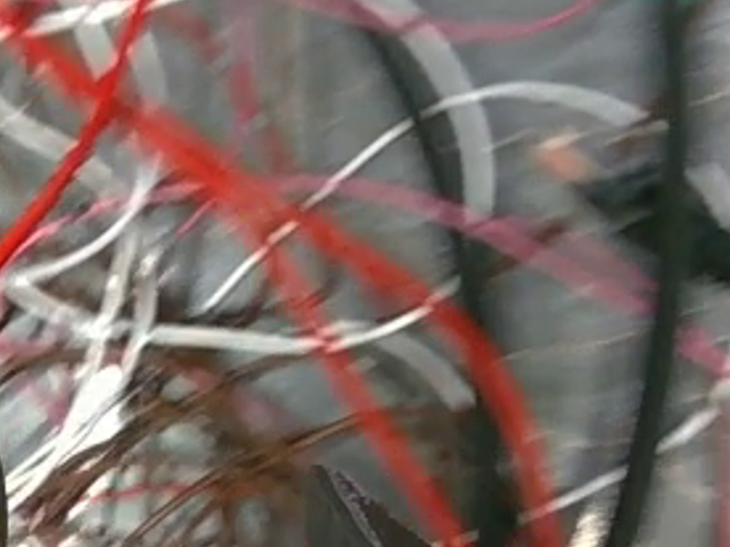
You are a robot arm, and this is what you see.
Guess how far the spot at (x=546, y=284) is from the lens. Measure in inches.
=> roughly 7.9 inches
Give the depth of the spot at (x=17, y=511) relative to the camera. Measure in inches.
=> roughly 8.0 inches
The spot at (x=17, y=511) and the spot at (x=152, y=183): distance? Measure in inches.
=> roughly 2.9 inches
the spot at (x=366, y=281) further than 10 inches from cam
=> no
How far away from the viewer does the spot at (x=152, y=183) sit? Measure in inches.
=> roughly 8.1 inches
